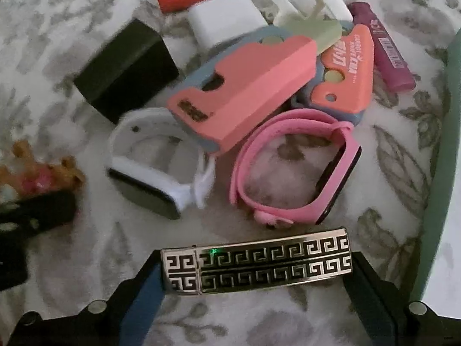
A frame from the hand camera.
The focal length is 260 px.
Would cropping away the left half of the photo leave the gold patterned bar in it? Yes
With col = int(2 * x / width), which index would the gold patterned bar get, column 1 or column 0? Column 1
